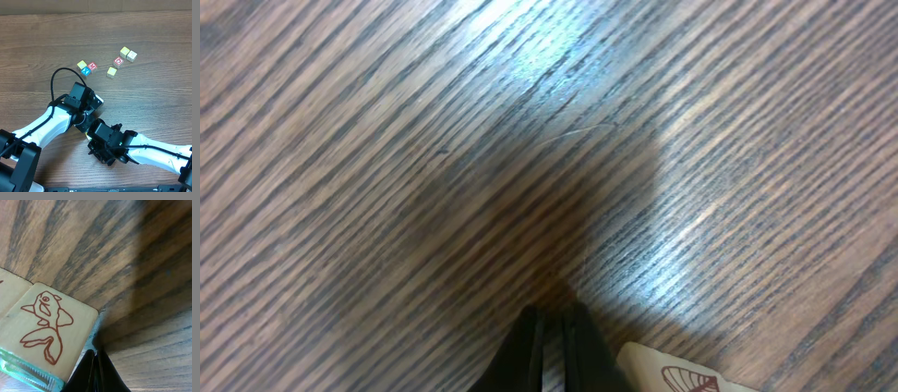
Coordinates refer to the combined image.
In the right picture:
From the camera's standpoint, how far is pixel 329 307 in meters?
0.096

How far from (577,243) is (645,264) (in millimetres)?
19

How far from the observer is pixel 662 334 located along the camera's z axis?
0.325ft

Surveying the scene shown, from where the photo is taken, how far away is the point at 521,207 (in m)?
0.093

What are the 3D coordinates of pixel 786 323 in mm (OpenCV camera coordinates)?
(67, 36, 99)

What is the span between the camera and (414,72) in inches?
3.41

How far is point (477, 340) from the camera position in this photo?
0.098 m

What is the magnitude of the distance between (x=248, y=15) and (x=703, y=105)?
0.369ft

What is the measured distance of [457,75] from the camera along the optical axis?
0.087m

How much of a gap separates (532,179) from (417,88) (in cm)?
3.6

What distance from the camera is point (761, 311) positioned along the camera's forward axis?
0.324 feet

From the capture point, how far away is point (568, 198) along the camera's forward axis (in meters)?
0.093

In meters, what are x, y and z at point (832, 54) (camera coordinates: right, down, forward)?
(0.071, -0.036, 0.088)

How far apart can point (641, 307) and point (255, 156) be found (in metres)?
0.108
